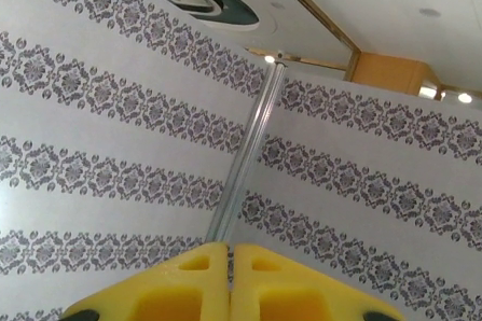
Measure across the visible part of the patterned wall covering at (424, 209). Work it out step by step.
Actual size ≈ 36.8 cm
Edges: (403, 312), (447, 105)
Size in pixels = sqrt((447 - 403)^2 + (312 - 105)^2) = 212 px
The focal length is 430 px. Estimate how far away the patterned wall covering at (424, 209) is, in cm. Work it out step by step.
Distance = focal length * actual size / size in pixels = 430 * 36.8 / 212 = 74.6 cm
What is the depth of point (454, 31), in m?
3.05
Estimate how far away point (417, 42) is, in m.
3.47
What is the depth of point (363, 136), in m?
0.83
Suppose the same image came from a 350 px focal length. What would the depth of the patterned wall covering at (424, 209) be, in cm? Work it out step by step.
Distance = focal length * actual size / size in pixels = 350 * 36.8 / 212 = 60.8 cm
